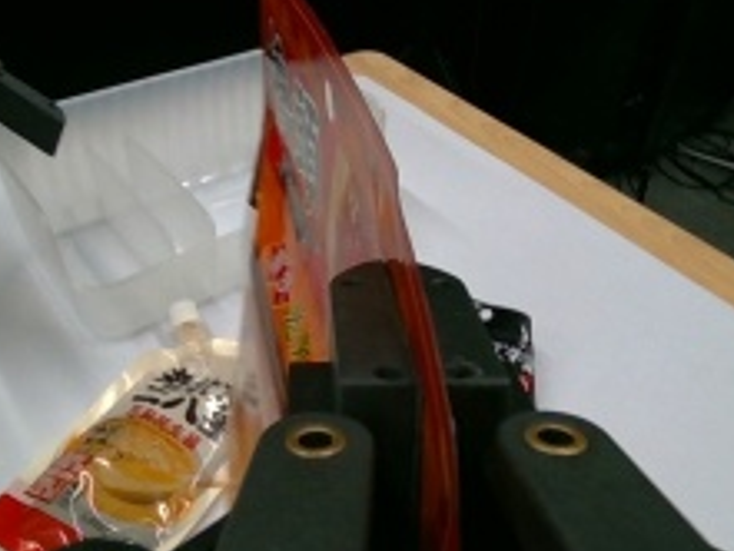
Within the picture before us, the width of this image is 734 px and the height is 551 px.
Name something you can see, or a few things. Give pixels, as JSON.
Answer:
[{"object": "orange bag", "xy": [310, 154]}]

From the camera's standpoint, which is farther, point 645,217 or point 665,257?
point 645,217

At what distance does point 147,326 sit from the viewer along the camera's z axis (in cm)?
43.9

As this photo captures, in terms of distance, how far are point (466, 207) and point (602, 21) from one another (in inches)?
52.88

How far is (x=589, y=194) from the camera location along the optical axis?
609 millimetres

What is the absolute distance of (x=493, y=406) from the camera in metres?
0.08

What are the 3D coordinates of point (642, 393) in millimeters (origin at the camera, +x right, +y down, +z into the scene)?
(159, 68, 427)

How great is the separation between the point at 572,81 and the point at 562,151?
0.19 m

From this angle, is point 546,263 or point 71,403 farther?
point 546,263

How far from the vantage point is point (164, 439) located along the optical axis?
359mm

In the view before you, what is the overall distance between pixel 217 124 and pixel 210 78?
0.04 m

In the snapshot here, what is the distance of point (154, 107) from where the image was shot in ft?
1.65

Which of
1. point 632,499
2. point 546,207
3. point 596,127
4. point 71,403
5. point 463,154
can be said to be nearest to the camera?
point 632,499

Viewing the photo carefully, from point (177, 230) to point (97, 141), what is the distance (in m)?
0.10

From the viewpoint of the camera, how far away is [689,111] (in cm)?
191.3

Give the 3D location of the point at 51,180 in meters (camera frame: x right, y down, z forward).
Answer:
(-0.215, -0.065, 0.480)

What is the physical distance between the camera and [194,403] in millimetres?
376

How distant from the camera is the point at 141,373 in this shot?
0.40m
